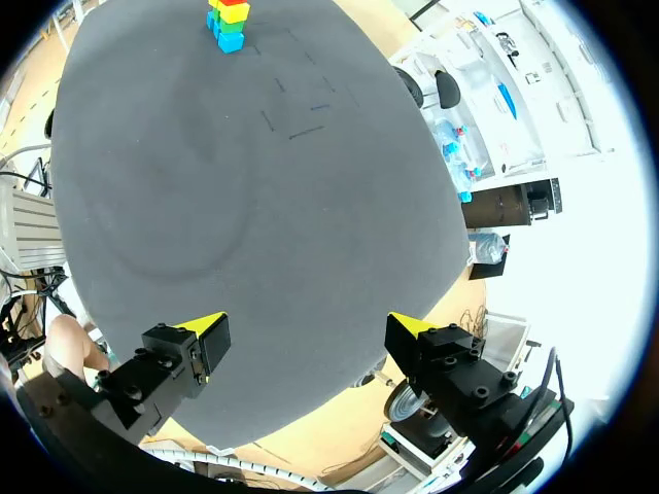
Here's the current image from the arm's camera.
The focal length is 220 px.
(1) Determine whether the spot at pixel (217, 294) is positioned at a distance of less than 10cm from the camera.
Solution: no
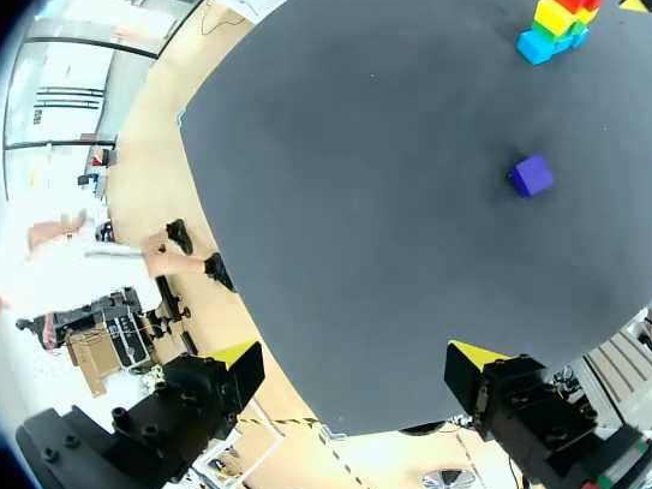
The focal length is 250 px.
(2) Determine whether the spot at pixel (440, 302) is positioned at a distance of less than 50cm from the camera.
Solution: yes
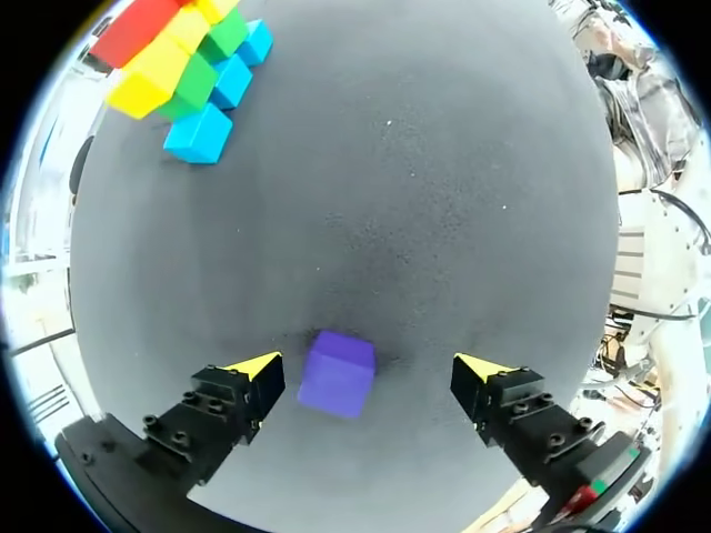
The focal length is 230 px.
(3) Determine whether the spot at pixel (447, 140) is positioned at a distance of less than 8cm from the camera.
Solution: no
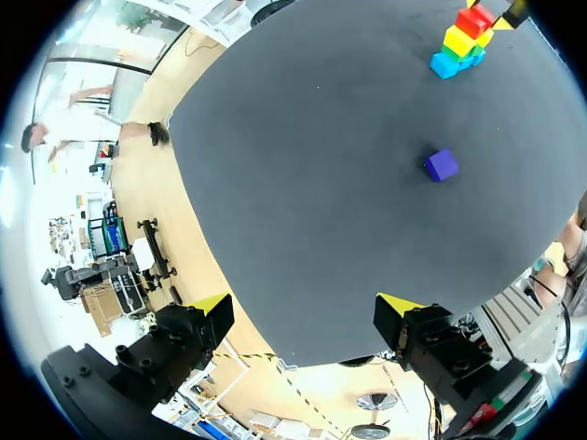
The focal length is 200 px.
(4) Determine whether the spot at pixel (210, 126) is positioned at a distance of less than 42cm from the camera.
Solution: yes
